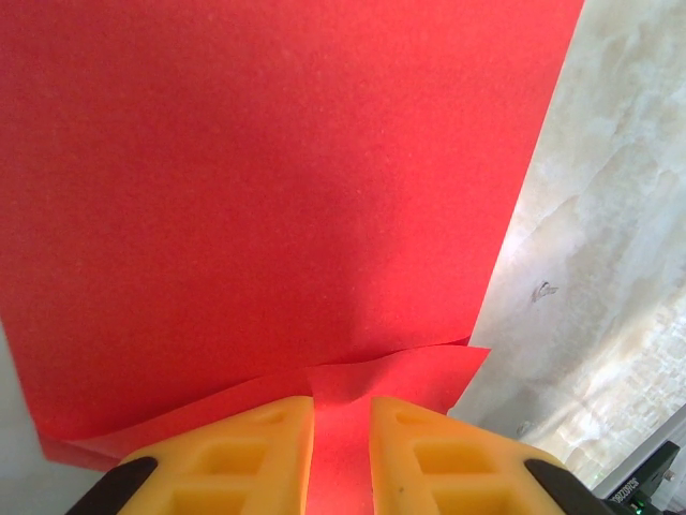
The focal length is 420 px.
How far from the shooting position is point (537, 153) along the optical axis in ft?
0.334

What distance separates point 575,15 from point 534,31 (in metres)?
0.014

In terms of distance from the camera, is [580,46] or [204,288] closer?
[204,288]

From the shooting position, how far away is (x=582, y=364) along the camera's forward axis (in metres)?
0.180

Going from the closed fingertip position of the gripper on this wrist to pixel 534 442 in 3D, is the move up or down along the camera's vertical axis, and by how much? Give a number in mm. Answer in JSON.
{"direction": "down", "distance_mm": 47}

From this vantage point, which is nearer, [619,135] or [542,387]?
[619,135]

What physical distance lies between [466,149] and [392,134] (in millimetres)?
20

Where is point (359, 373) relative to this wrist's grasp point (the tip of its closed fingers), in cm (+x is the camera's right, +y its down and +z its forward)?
(0.4, -0.9, 0.1)

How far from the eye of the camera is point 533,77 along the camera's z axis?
0.294 feet

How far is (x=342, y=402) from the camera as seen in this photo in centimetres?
9.5

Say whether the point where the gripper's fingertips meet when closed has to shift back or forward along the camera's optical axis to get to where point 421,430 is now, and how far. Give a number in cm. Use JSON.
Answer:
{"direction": "back", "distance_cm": 2.1}

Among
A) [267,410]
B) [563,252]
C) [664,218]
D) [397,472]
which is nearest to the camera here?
[397,472]

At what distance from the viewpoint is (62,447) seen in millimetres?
65

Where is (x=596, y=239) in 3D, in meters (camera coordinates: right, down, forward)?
(0.086, -0.007, 0.139)

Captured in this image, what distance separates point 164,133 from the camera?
56 mm

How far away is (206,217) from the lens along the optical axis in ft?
0.209

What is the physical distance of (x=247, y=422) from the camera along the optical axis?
7.6 centimetres

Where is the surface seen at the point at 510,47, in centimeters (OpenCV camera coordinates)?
(3.4, -4.2, 8.2)

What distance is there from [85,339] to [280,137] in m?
0.041

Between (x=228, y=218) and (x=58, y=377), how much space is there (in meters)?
0.034

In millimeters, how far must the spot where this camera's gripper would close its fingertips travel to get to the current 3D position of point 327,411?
3

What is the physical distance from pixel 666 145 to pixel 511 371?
0.092 meters

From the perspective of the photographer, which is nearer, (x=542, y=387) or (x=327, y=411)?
(x=327, y=411)

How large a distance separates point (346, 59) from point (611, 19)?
7.4 centimetres

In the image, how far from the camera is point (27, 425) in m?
0.061

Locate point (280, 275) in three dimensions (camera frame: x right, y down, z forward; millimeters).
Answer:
(-10, 2, 75)

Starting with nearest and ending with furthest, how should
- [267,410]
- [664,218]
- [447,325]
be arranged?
1. [267,410]
2. [447,325]
3. [664,218]
